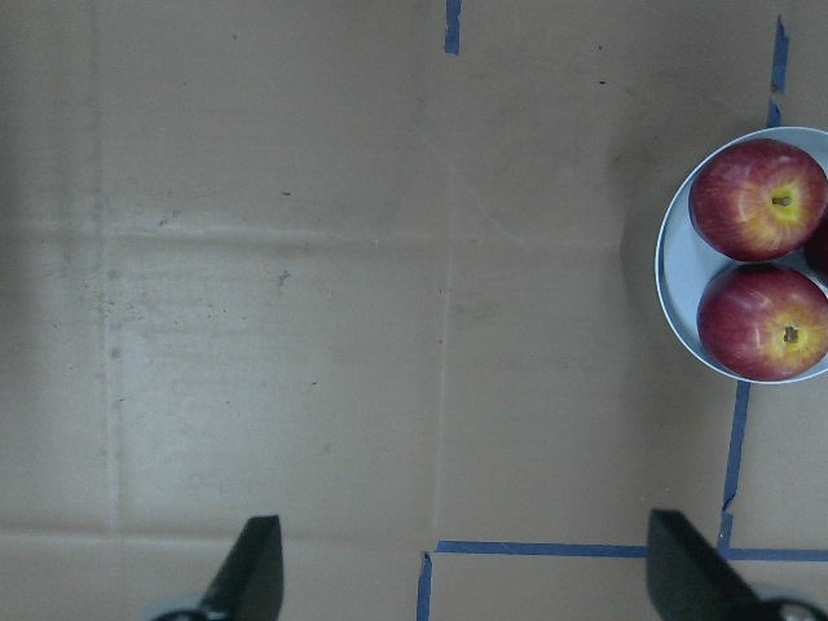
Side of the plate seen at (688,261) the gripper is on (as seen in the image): left
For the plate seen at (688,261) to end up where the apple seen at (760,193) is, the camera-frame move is 1.3 centimeters right, 3.6 centimeters up and 6.8 centimeters back.
